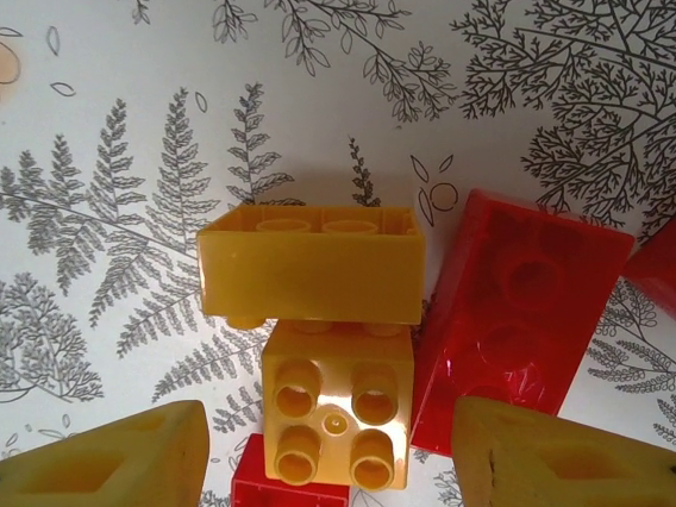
**Question:** How far to the side of the end effector does the red rectangular plastic brick at (530, 273) lie? Answer in a sentence.
**Answer:** To line the gripper up with the red rectangular plastic brick at (530, 273), it needs to move 0.044 m to the right.

**Question:** Along the line the hand is pointing, how far ahead of the fingertips does the red rectangular plastic brick at (530, 273) lie? Answer in a sentence.
**Answer:** Depth-wise, along the approach, the red rectangular plastic brick at (530, 273) lies in front of the fingers by 0.020 m.

**Question:** Camera distance of the orange-yellow plastic brick at (337, 385)? Answer in a sentence.
**Answer:** The distance from the camera to the orange-yellow plastic brick at (337, 385) is 0.095 m.

**Question:** To line the hand up with the orange-yellow plastic brick at (337, 385), how far left or right, and how far up or down? Answer in a sentence.
**Answer:** Before approaching the orange-yellow plastic brick at (337, 385), the arm must first move 0.002 m to the right and 0.005 m up.

**Question:** Up or down, and how much, to bring the fingers in line with the red rectangular plastic brick at (530, 273) in the wrist camera picture? Answer in a sentence.
**Answer:** The up/down offset of the red rectangular plastic brick at (530, 273) from the tool axis, in the gripper frame, is 0.022 m up.

